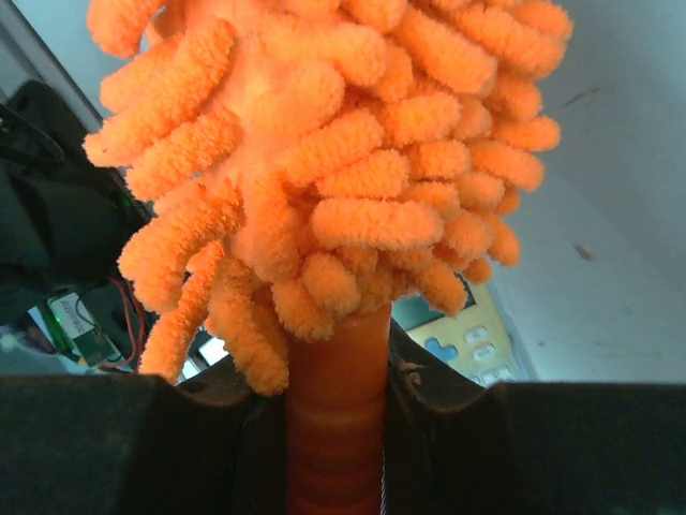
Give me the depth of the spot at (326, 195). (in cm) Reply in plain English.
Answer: The distance from the camera to the spot at (326, 195) is 7.1 cm.
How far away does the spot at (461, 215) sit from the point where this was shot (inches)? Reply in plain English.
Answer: Measured from the camera, the spot at (461, 215) is 3.1 in away.
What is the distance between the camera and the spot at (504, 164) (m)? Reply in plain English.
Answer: The spot at (504, 164) is at a depth of 0.084 m.
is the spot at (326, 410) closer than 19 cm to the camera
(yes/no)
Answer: yes
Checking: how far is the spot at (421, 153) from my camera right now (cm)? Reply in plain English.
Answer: In camera coordinates, the spot at (421, 153) has a depth of 7.3 cm.
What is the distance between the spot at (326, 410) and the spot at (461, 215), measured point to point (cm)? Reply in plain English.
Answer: The vector from the spot at (326, 410) to the spot at (461, 215) has a length of 4.6 cm.
